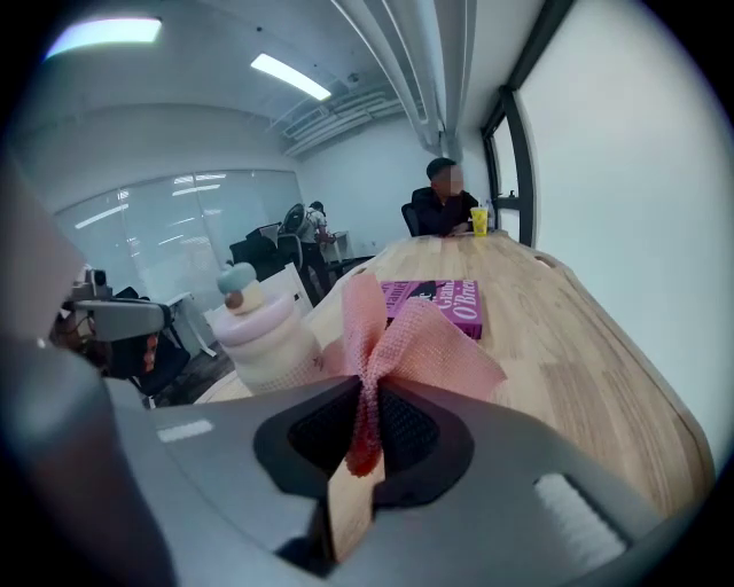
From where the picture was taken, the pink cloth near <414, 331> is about 0.3 ft away.
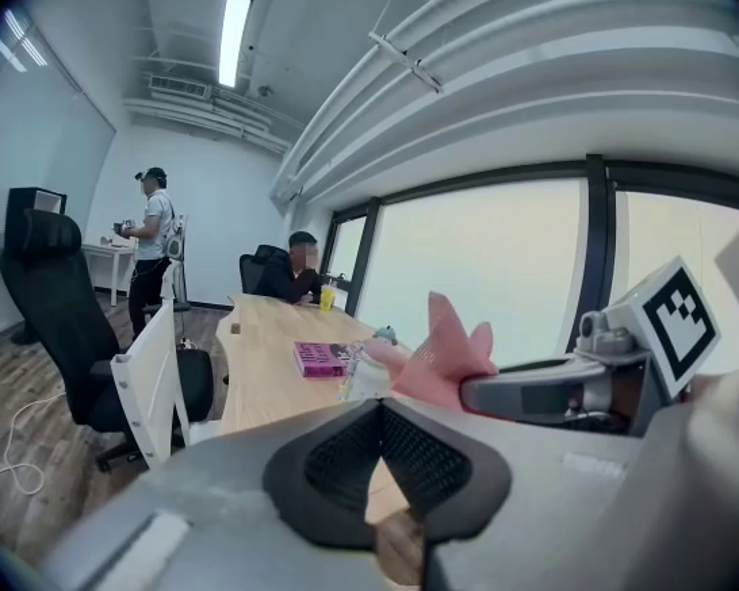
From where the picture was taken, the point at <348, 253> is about 7.3 ft away.
